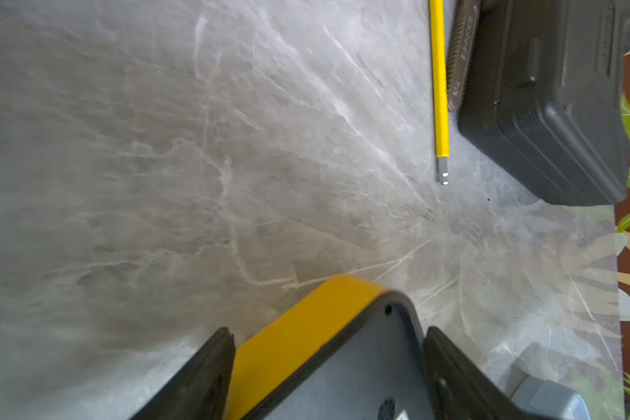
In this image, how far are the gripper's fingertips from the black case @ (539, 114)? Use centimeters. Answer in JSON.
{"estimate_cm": 18.5}
